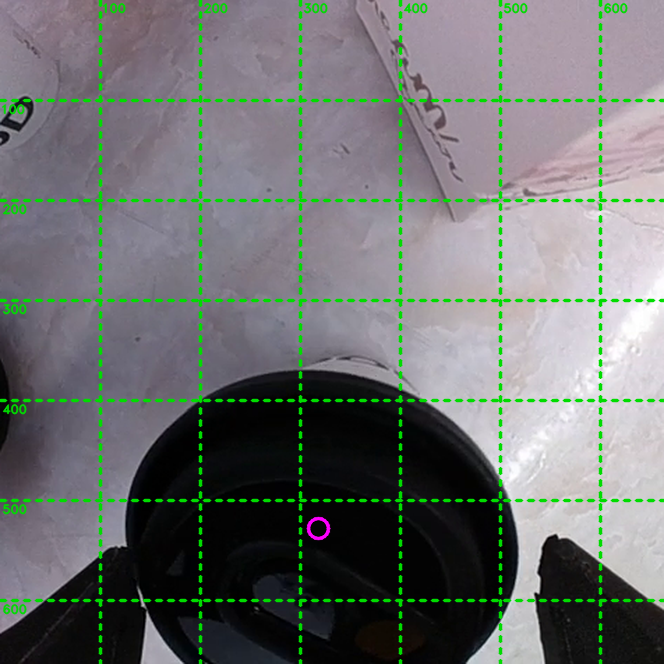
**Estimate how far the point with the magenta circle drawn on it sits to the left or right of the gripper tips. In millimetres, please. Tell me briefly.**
It's 4 millimetres left.

